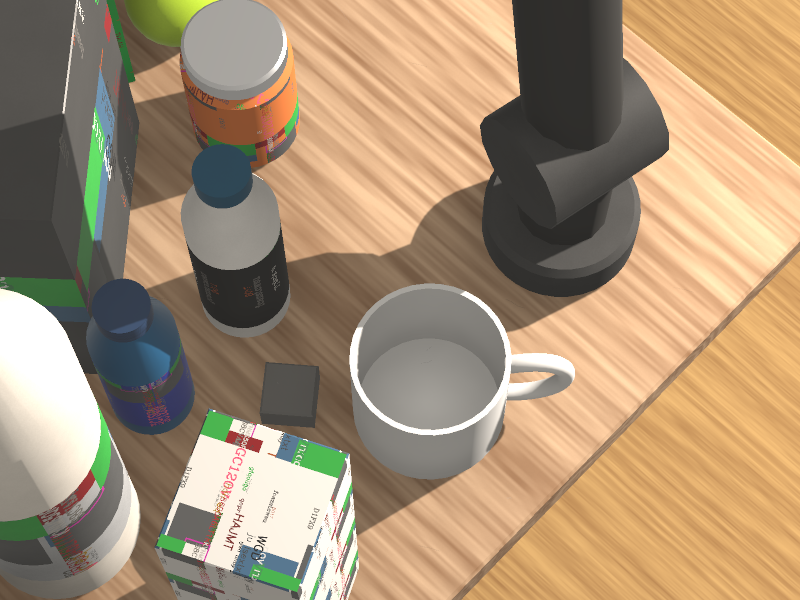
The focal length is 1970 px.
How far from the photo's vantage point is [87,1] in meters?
1.003

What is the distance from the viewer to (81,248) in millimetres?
1013

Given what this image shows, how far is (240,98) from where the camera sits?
3.597 ft

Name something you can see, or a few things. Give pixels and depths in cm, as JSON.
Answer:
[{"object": "jar", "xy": [240, 79], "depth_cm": 108.8}, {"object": "box", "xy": [260, 517], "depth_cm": 88.3}]

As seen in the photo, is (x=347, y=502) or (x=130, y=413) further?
(x=130, y=413)

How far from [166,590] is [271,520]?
21.9 centimetres

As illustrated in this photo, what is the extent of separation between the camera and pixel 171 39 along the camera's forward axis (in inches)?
46.34

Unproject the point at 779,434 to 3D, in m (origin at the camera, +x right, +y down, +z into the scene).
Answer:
(0.392, 0.139, 2.038)

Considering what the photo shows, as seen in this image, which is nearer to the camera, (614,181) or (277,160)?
(614,181)

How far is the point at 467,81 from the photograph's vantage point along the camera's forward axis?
1.200 meters

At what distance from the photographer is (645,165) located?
1.051 metres

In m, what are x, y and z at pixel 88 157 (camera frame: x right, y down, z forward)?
(-0.162, -0.074, 1.023)

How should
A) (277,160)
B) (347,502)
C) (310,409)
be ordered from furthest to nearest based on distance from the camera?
(277,160) > (310,409) > (347,502)

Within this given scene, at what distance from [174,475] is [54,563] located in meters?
0.112

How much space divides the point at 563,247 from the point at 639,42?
6.53 inches

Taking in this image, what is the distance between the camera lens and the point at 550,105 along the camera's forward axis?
989 mm

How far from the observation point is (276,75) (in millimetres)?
1096

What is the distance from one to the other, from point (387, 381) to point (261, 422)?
75mm
